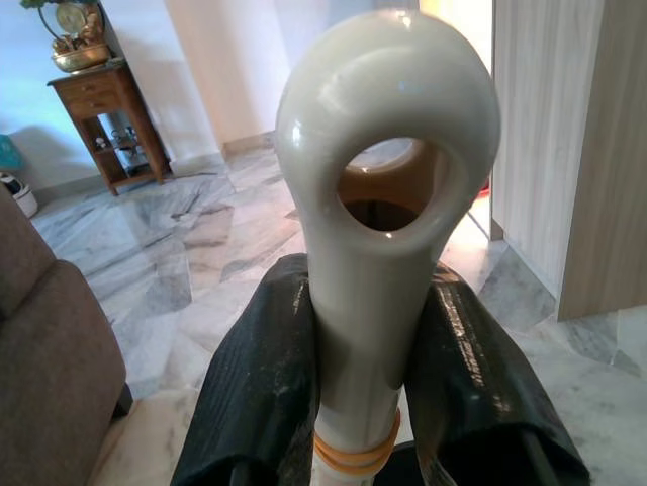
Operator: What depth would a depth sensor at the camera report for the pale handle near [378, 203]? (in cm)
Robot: 6.8 cm
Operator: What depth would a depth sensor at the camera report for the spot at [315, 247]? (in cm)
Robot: 6.4 cm
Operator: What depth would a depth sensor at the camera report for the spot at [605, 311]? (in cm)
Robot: 101.2 cm
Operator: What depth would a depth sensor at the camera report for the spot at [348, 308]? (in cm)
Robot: 6.7 cm
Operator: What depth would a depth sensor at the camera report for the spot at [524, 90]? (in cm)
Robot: 96.6 cm
